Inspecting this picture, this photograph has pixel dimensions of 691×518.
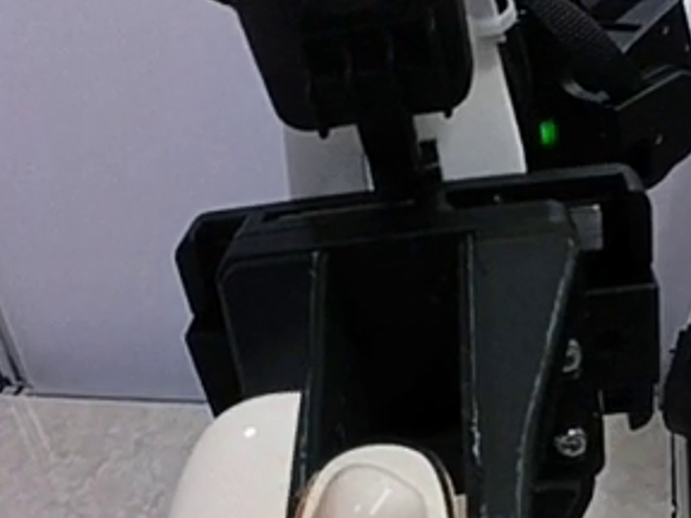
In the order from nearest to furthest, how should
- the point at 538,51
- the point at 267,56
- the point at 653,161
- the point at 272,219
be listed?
the point at 267,56, the point at 272,219, the point at 538,51, the point at 653,161

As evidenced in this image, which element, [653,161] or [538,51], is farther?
[653,161]

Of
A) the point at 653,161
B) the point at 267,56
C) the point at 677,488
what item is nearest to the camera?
the point at 267,56

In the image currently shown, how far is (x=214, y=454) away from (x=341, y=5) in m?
0.069

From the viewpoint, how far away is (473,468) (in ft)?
0.395

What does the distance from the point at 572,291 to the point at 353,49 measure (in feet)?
0.182

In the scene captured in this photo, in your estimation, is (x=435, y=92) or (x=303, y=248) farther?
(x=303, y=248)

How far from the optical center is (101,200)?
814 mm

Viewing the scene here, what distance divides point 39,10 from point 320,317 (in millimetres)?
706

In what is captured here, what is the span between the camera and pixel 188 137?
754 mm

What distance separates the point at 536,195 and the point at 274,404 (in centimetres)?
7.8

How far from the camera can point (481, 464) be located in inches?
4.71

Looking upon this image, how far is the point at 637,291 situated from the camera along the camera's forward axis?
166 mm

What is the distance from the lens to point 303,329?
0.147m

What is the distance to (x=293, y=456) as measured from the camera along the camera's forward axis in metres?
0.119

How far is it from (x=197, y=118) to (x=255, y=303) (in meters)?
0.613

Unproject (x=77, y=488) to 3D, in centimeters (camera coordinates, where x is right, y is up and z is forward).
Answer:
(-23.9, -19.4, 70.1)

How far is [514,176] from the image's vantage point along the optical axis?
0.177 meters

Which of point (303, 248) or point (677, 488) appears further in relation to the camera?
point (677, 488)

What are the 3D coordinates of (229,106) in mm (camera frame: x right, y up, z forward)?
(-103, 131, 728)

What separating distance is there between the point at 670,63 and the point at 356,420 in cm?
18.3

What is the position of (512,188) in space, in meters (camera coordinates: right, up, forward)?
(0.034, 0.015, 0.173)

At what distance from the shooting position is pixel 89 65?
2.472 feet
